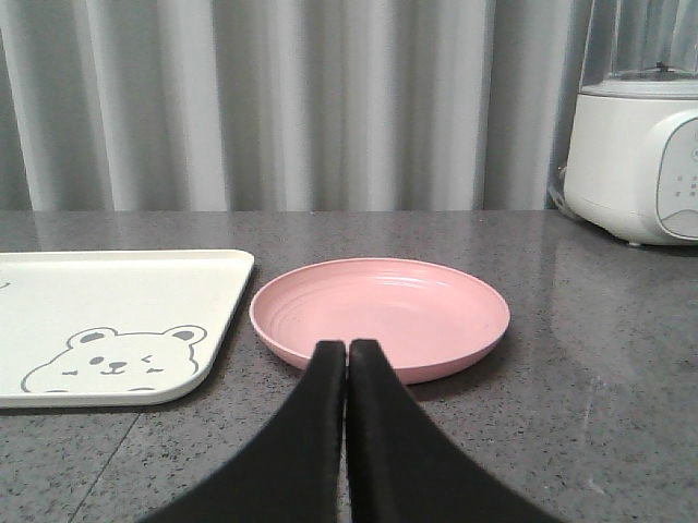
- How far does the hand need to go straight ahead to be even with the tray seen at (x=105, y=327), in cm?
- Estimated 28.6 centimeters.
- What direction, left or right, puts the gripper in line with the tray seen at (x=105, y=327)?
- It's left for the tray seen at (x=105, y=327).
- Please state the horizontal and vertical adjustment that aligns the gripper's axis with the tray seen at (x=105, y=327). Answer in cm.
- You'd move 19.3 centimeters to the left and 14.8 centimeters down.
